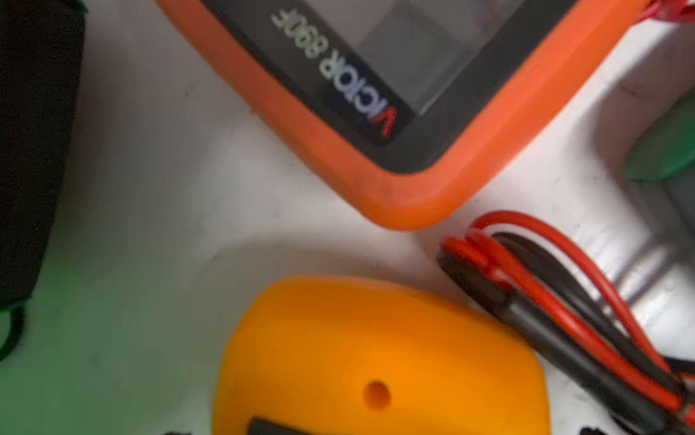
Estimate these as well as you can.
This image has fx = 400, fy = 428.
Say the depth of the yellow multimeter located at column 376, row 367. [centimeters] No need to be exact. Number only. 7
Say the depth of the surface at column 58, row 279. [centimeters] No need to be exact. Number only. 13
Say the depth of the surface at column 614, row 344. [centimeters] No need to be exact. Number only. 7
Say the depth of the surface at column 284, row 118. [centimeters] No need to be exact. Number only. 7
